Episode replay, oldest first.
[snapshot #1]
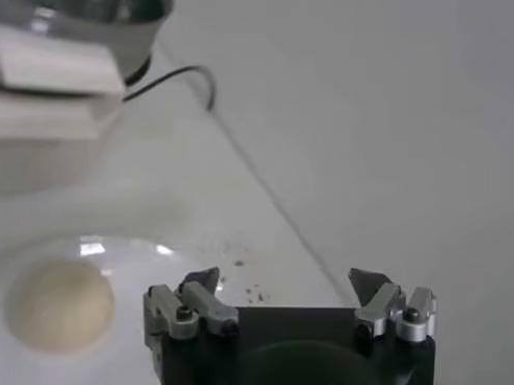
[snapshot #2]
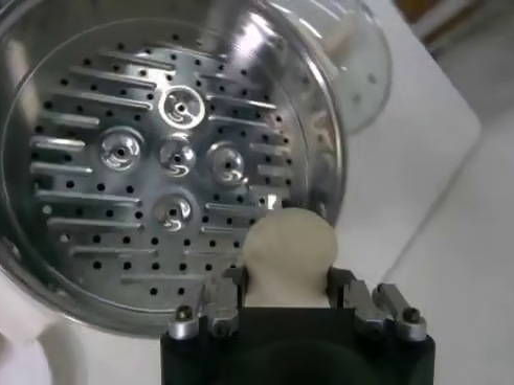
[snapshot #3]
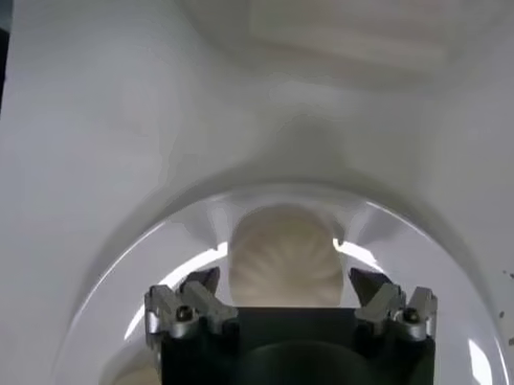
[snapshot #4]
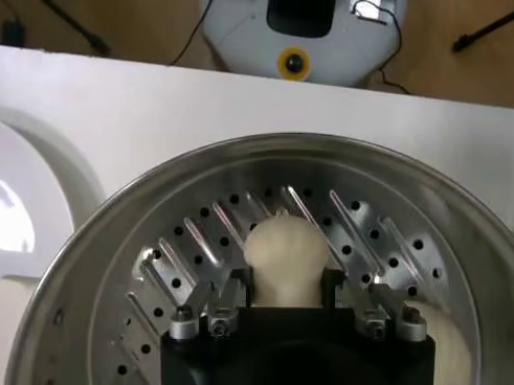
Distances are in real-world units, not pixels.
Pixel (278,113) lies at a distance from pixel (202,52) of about 86.8 centimetres.
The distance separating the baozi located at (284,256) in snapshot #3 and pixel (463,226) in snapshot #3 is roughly 14.1 centimetres.
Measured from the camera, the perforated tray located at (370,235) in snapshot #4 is 24.4 centimetres away.
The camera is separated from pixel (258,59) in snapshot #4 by 89.1 centimetres.
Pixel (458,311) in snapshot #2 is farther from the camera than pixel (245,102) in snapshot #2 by 6.6 centimetres.
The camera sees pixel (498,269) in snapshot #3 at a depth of 25.6 centimetres.
